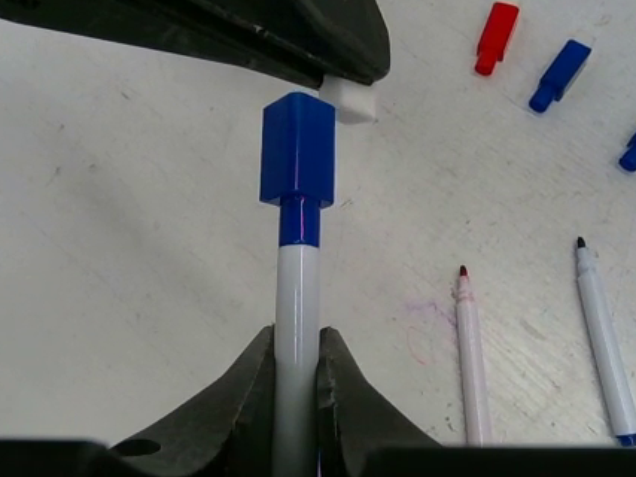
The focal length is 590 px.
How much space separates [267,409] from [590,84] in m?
0.24

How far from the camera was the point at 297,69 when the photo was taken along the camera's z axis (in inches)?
5.20

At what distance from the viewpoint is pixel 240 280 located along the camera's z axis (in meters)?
0.28

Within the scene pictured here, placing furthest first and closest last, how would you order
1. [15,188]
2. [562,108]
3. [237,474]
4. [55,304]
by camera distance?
[15,188], [55,304], [562,108], [237,474]

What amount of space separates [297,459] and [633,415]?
17.7 centimetres

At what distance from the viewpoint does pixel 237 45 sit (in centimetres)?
12.2

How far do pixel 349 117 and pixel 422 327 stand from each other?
0.15 m

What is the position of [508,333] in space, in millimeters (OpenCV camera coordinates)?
(83, 41, 251)

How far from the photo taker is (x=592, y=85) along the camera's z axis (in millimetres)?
276

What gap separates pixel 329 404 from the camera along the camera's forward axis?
93 millimetres

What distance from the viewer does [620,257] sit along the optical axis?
0.823ft

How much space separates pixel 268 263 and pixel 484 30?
15.3 centimetres

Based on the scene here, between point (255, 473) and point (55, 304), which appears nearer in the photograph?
point (255, 473)

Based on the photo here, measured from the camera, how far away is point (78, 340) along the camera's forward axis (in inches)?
11.60

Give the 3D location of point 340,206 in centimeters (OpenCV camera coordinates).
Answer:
(1.1, -1.5, 28.5)

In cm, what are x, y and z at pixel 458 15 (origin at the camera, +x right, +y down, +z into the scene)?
(7.1, -11.3, 30.2)

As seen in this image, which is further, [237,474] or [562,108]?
[562,108]

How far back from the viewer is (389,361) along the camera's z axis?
0.26 meters

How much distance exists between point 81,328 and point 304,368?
0.22 meters

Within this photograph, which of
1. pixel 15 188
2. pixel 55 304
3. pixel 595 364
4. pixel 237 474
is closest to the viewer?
pixel 237 474

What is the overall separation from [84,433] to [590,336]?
0.785 feet

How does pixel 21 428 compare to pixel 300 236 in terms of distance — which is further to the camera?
pixel 21 428

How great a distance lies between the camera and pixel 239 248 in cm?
29.0
